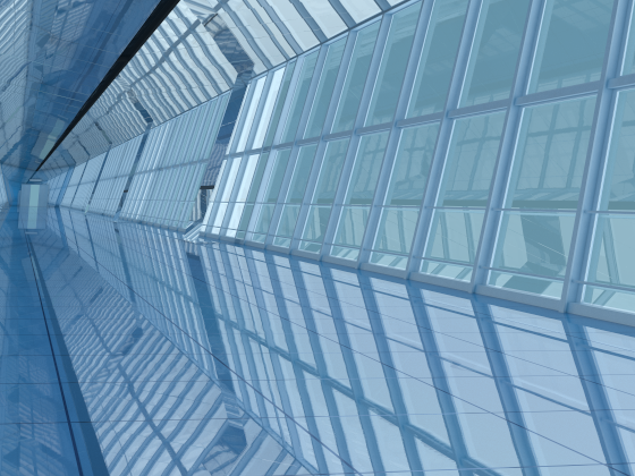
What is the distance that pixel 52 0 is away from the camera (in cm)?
1418

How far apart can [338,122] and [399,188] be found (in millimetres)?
3968

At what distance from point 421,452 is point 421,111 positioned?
103ft

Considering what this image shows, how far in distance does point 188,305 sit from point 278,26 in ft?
29.0

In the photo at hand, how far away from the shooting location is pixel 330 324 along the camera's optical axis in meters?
8.64

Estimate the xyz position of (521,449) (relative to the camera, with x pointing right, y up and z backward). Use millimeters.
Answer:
(826, -807, -4559)

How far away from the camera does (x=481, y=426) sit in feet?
16.3

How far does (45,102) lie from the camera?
97.8 feet

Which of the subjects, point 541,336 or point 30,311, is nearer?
point 541,336

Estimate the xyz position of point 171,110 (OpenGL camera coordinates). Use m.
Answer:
(-5.59, 4.66, -37.58)

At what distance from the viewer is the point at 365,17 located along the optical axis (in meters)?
18.4

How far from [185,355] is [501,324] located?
3342mm

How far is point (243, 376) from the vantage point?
602 centimetres

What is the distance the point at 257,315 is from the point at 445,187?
2601 cm

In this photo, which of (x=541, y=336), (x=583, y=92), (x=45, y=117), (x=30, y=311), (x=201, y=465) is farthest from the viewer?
(x=45, y=117)

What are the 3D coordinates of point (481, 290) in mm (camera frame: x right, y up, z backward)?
(1863, -530, -12025)

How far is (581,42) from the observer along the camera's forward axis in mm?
39862

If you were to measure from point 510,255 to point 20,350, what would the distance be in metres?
30.4

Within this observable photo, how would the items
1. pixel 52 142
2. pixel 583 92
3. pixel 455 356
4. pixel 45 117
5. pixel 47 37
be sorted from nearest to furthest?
pixel 455 356 < pixel 583 92 < pixel 47 37 < pixel 45 117 < pixel 52 142

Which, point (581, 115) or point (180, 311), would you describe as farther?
point (581, 115)

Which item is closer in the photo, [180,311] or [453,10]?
[180,311]

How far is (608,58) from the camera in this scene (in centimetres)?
1035

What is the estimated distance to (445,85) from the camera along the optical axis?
36.0 meters
